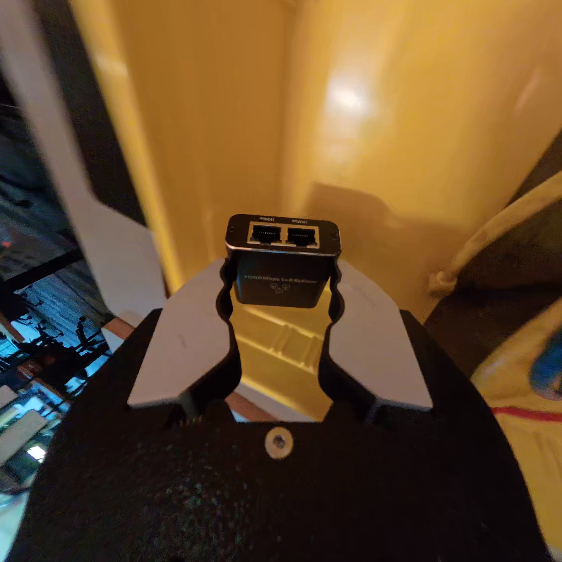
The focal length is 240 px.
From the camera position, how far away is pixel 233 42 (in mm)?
94

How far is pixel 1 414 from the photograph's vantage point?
479.0 cm

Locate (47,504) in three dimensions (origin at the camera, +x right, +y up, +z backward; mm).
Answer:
(-44, -42, -44)

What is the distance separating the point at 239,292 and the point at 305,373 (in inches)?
2.73

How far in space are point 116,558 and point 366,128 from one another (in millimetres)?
180

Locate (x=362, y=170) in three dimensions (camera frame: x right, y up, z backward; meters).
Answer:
(0.051, 0.070, -0.149)

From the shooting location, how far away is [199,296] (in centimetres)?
9.6

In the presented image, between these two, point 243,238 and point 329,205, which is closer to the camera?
point 243,238

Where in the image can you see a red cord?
(529, 415)

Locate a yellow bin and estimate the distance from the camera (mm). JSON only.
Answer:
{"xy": [380, 121], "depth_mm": 131}

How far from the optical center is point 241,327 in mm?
177

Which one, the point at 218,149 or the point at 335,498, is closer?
the point at 335,498

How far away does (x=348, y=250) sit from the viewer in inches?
7.10

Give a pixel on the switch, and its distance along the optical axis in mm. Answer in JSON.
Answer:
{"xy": [282, 258], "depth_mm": 115}

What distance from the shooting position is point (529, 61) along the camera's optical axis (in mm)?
99

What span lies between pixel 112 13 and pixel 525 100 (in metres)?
0.161

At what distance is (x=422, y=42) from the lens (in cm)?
10.9

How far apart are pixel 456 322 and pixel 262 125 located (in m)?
0.159

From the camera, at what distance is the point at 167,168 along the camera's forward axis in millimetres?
89

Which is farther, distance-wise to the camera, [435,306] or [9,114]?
[9,114]
